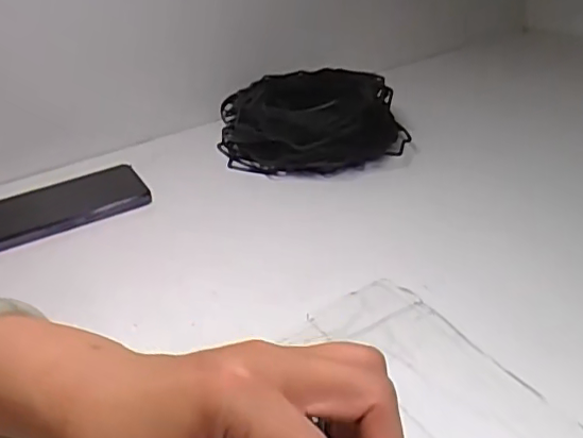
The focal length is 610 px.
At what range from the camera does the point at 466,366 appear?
1.025 ft

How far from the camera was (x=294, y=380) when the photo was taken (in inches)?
8.58

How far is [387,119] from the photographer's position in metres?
0.534

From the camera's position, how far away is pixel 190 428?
202mm

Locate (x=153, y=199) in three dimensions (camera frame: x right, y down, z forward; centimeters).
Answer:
(-11.0, -1.6, 49.0)

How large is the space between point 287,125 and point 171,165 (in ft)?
0.351

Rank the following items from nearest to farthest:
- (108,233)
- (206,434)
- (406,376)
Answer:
(206,434) < (406,376) < (108,233)

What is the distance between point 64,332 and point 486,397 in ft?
0.646

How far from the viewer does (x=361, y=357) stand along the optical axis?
23.5 cm

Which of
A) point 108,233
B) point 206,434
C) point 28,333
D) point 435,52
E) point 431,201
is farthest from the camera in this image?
point 435,52

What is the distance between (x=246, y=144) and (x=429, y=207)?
18.9 centimetres

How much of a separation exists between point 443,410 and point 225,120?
0.364 metres

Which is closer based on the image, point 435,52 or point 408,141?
point 408,141

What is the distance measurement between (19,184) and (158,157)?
0.412 ft

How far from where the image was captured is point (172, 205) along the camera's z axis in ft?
1.598

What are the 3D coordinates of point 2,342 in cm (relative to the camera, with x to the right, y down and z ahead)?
(-12.3, 5.3, 26.2)

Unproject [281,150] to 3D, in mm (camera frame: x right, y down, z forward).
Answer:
(-8, -57, 502)

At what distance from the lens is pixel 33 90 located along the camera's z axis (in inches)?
22.63

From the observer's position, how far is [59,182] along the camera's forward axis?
534mm

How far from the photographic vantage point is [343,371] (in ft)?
0.741

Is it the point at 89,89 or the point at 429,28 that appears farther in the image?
the point at 429,28

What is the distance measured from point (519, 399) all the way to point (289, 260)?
26.9 centimetres

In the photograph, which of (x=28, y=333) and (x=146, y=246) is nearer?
(x=28, y=333)
